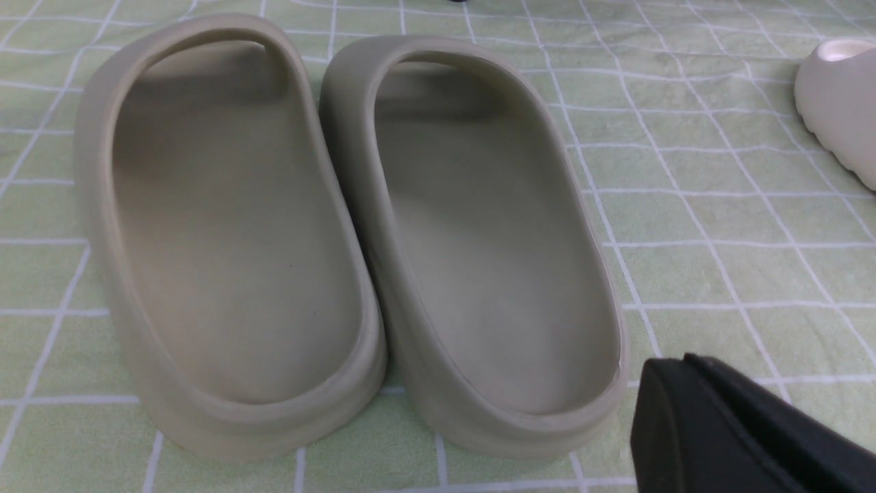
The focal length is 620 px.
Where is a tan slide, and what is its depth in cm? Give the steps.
Position in the image: (493, 260)
Edge pixels: (406, 35), (549, 456)
Apparent size = √((549 − 406)² + (456 − 35)²) = 445 px
Physical size ≈ 17.2 cm
Distance from the camera = focal length × physical size / apparent size = 620 × 17.2 / 445 = 24.0 cm
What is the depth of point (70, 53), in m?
0.367
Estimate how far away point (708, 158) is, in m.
0.363
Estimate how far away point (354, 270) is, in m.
0.231
